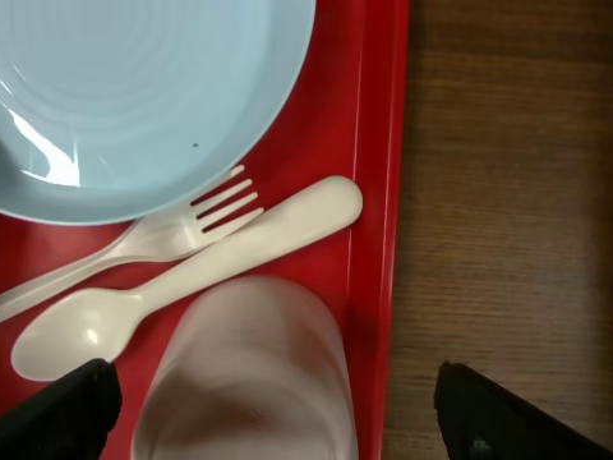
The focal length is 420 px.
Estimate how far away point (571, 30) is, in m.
0.185
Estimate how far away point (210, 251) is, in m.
0.173
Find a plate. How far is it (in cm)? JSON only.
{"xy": [78, 107], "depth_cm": 18.1}
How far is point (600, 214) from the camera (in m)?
0.185
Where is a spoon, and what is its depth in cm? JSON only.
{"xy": [81, 331], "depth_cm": 17.4}
